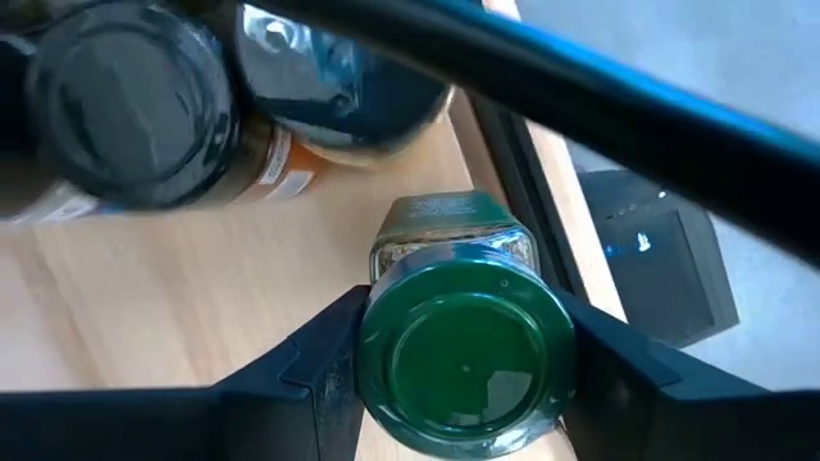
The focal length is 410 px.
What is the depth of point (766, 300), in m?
1.17
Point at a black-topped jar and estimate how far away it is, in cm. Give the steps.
Pixel: (135, 115)
Edges: (28, 104), (237, 104)
Size in the image = 237 - 28 = 209 px
Real size ≈ 3.9 cm
Depth = focal length × real size / size in the image = 410 × 3.9 / 209 = 7.7 cm
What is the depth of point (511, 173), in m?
0.21
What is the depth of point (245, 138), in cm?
8.8
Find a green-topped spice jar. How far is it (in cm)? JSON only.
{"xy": [465, 372], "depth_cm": 7.4}
